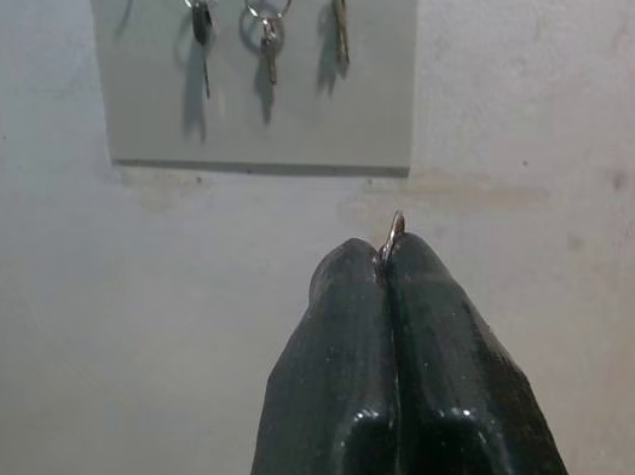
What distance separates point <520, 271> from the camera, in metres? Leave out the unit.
0.461

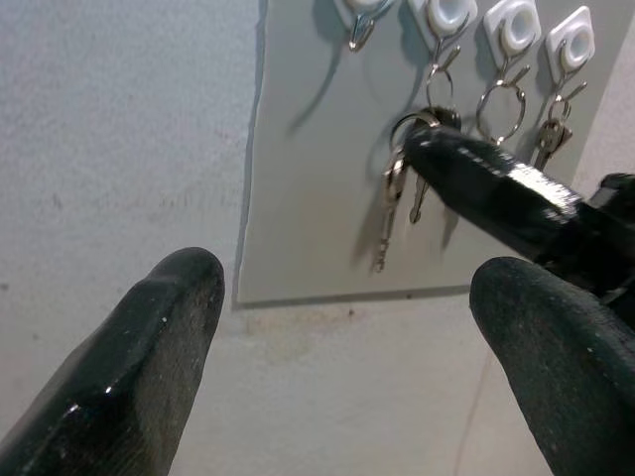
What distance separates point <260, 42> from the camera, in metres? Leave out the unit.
0.216

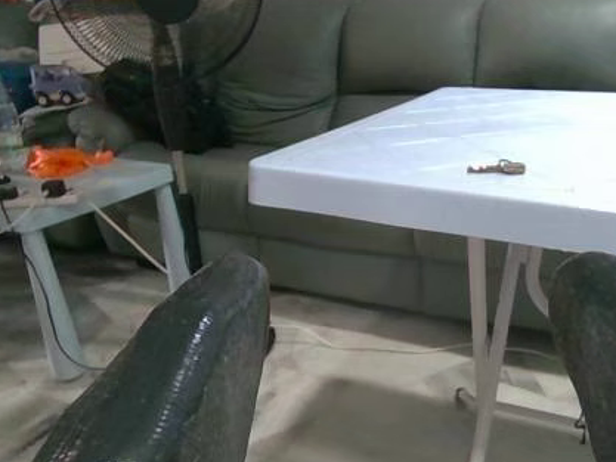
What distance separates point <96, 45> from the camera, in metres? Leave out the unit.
1.430

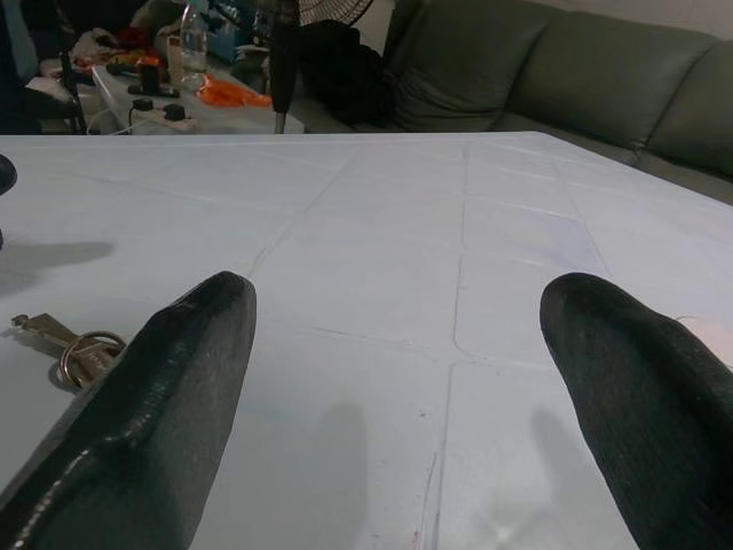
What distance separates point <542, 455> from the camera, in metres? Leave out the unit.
0.176

